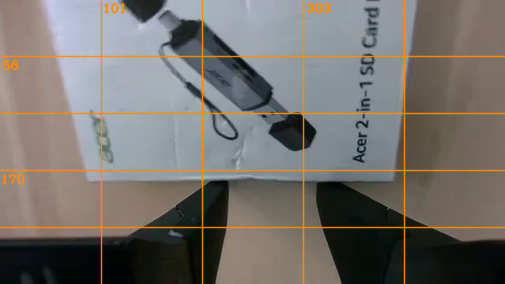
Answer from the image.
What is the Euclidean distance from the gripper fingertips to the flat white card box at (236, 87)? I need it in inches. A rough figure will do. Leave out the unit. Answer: 2
